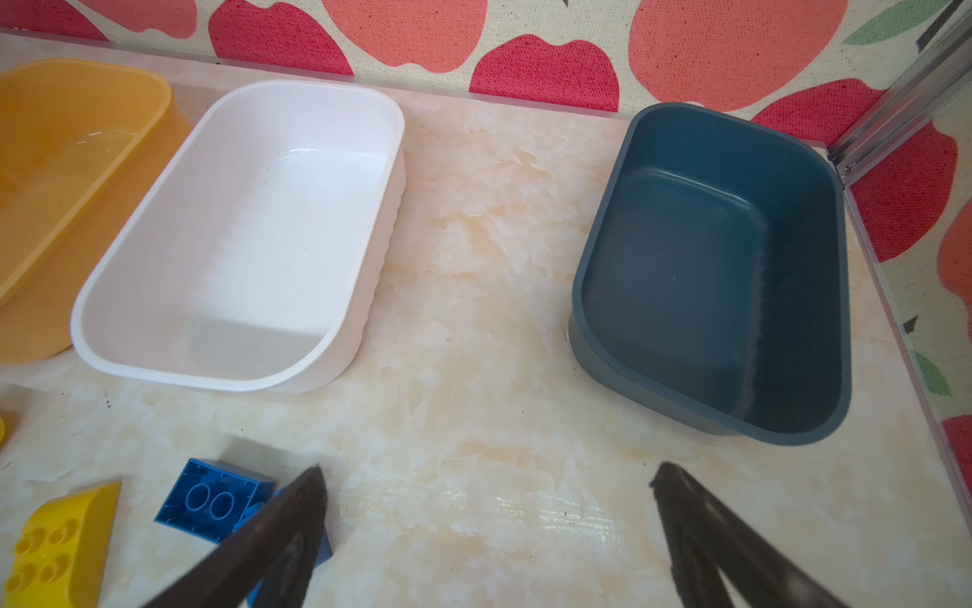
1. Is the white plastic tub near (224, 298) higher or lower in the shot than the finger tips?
Higher.
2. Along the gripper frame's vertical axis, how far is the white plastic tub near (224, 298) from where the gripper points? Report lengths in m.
Down 0.039 metres.
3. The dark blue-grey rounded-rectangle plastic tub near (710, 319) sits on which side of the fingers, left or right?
Right.
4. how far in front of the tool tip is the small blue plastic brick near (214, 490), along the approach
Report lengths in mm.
About 71 millimetres.
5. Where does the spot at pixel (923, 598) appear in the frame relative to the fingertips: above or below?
Below.
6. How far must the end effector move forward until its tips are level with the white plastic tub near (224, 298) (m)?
About 0.179 metres.
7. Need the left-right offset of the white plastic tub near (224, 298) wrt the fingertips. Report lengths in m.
Left 0.209 metres.
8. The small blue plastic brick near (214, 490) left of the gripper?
Yes.
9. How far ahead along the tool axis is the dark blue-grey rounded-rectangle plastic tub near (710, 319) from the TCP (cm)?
About 17.2 centimetres.
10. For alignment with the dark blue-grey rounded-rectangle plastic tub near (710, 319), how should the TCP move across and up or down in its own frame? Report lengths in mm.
Right 180 millimetres, down 56 millimetres.
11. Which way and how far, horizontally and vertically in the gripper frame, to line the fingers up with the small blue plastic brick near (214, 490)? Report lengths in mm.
Left 163 millimetres, down 104 millimetres.
